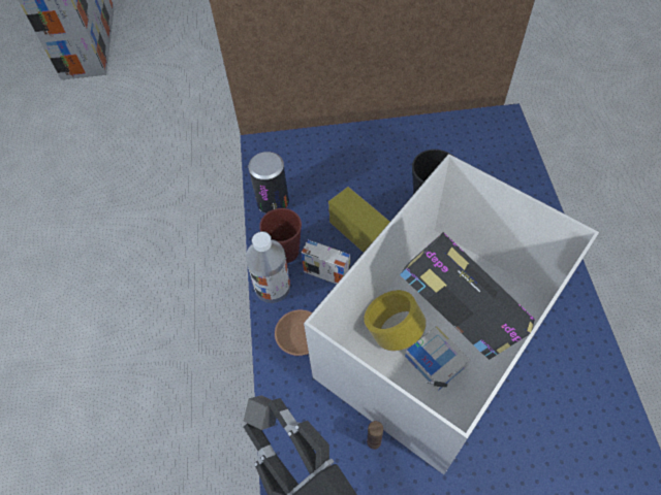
Could you check which is nearer to the camera, the bowl @ (292, 332) or the spot at (260, 448)?
A. the bowl @ (292, 332)
B. the spot at (260, 448)
Answer: B
What's the distance from my viewpoint to the box @ (437, 357)?
A. 993 mm
B. 1645 mm
Answer: A
Find the distance between the spot at (410, 212) and the camera.
A. 961 mm
B. 1816 mm
Answer: A
What's the distance from my viewpoint to the spot at (413, 389)?
A. 478 mm
B. 996 mm
Answer: B
500 mm: is the spot at (624, 403) farther than that from the camera?
A. No
B. Yes
Answer: B
From the camera, how far is the spot at (379, 282)?
A. 1028 mm
B. 672 mm
Answer: A
